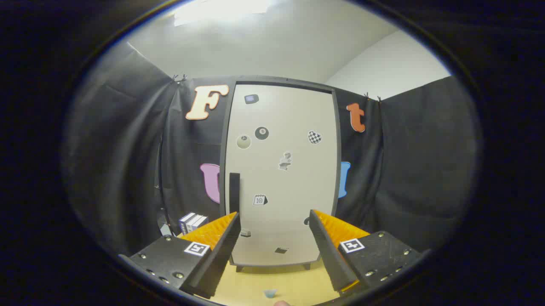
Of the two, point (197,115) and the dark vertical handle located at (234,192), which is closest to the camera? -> The dark vertical handle located at (234,192)
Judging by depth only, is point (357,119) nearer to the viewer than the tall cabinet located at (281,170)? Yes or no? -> No
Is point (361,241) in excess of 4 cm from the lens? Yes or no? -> Yes
